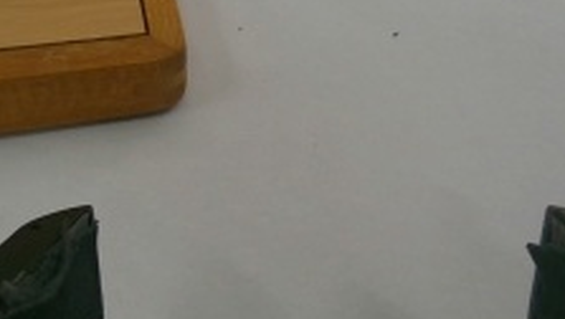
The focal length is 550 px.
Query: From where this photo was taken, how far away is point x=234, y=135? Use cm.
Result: 15.0cm
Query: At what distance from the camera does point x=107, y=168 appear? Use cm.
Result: 13.9cm
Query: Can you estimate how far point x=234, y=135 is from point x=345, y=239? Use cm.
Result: 4.1cm
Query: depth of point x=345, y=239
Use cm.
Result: 13.6cm
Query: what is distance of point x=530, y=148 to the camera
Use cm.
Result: 16.0cm
